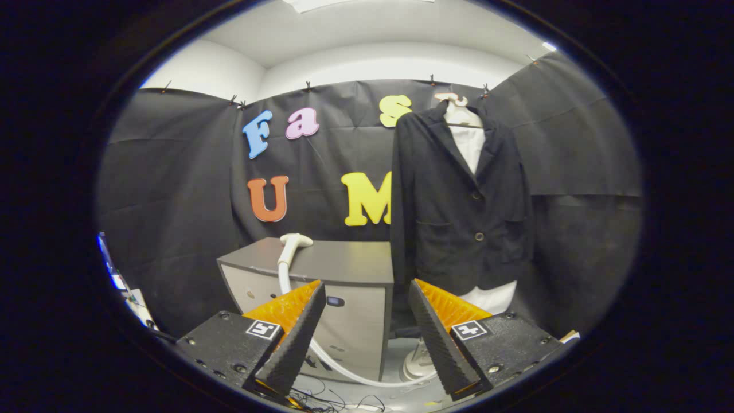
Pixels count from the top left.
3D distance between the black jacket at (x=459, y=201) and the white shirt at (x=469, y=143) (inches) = 8
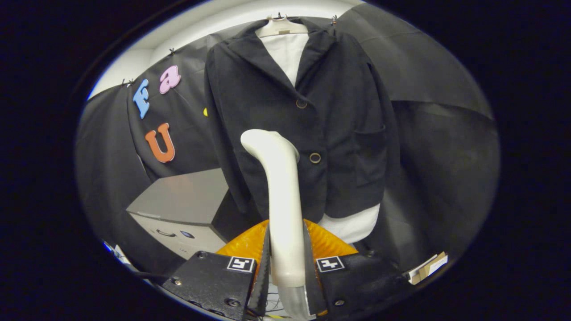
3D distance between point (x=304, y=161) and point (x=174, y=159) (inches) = 38
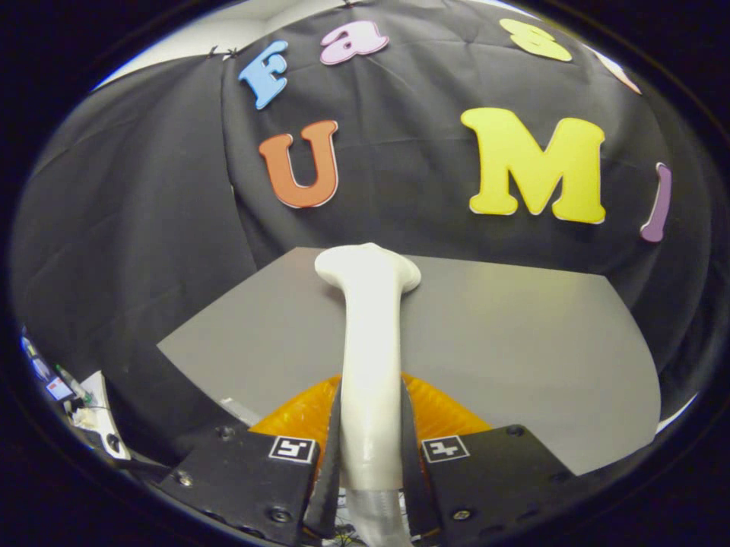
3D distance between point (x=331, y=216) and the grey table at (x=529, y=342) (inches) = 25
